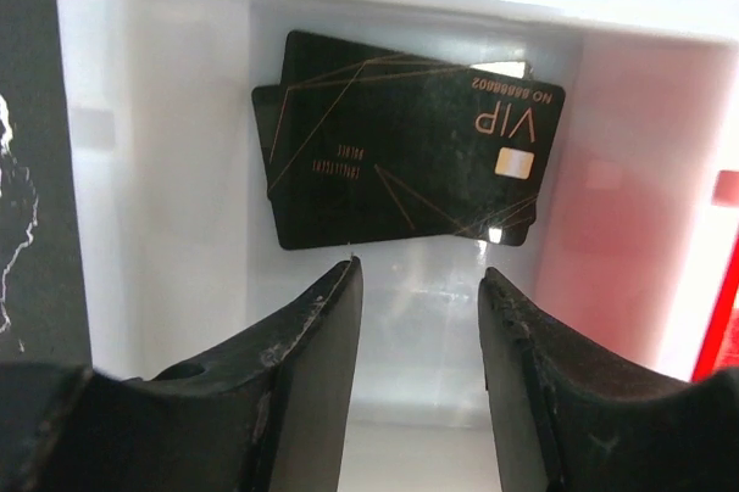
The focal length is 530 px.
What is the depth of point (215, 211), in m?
0.171
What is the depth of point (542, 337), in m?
0.092
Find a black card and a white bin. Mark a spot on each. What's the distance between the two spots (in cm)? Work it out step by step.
Black card: pixel (406, 138), depth ~ 16.4 cm
White bin: pixel (162, 150), depth ~ 16.2 cm
Difference across the image ~ 7.6 cm
Depth difference = 16.4 - 16.2 = 0.2 cm
Straight-line distance = sqrt(difference across the image**2 + depth difference**2) = sqrt(7.6**2 + 0.2**2) = 7.6 cm
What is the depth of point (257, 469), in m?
0.061
